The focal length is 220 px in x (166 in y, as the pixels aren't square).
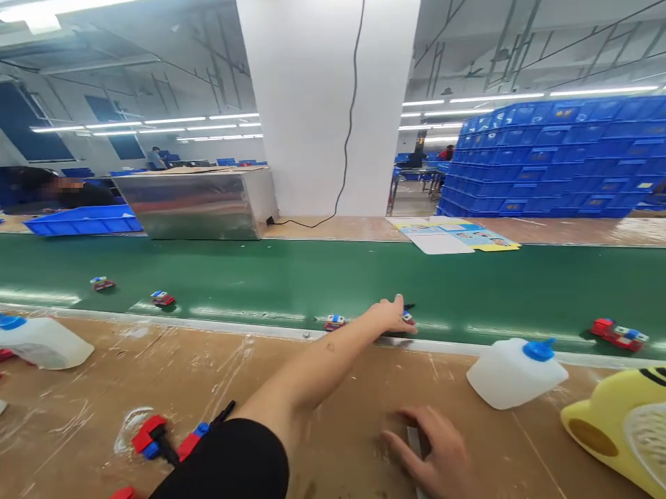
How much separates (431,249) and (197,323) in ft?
2.988

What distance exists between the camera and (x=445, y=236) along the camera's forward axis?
106.2 centimetres

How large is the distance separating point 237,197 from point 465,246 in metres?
1.028

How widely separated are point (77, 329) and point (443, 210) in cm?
211.9

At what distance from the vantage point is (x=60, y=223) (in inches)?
46.82

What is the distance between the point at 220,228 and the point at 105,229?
817 millimetres

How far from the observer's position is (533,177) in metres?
1.254

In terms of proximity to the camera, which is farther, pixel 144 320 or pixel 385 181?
pixel 385 181

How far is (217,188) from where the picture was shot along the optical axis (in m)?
0.891

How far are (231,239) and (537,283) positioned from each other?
1.780 metres

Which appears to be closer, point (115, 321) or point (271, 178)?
point (115, 321)

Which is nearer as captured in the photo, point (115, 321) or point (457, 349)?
point (457, 349)

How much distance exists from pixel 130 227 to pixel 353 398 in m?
1.528

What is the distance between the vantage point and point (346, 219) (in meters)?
1.280

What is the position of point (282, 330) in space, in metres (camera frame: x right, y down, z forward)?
(-0.123, 0.258, 0.517)

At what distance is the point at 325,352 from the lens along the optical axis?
0.298 meters

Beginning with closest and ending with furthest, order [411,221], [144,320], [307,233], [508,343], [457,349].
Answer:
1. [508,343]
2. [457,349]
3. [144,320]
4. [307,233]
5. [411,221]

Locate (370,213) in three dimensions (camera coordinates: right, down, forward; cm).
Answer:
(21.1, -28.1, 128.9)

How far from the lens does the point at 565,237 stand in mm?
1120

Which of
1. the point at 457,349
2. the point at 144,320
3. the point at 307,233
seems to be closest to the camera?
the point at 457,349

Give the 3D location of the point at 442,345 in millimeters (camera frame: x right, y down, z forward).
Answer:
(232, 274, 493)

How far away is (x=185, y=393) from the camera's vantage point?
0.374m

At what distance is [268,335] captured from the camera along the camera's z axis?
505 millimetres
